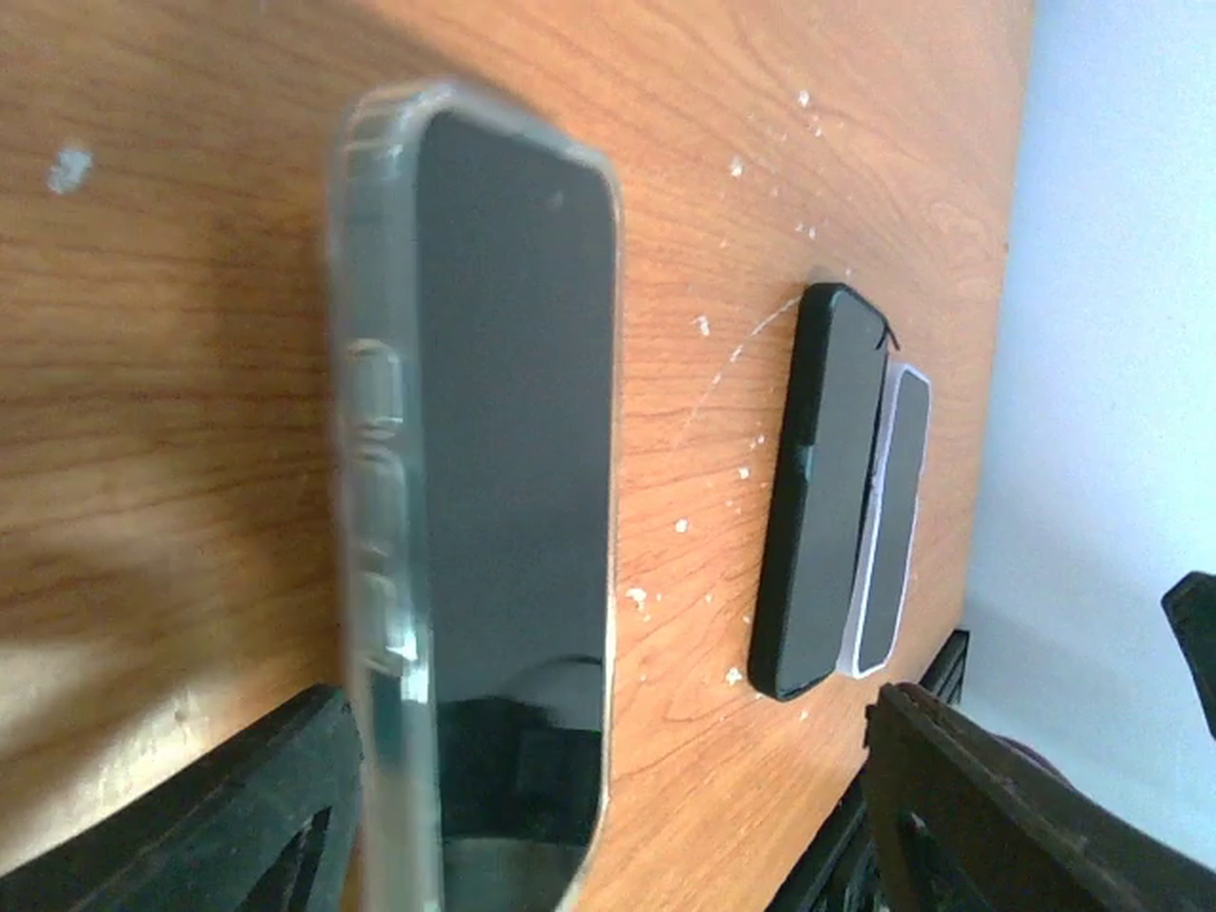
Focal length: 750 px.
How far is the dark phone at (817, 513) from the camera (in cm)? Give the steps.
True size ≈ 14.9 cm
Endpoints: (791, 696), (849, 290)
Size in pixels = √((849 - 791)² + (696 - 290)²) = 410 px
Depth = focal length × true size / size in pixels = 750 × 14.9 / 410 = 27.3 cm
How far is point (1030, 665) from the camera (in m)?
0.692
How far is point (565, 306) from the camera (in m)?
0.127
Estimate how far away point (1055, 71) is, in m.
0.637
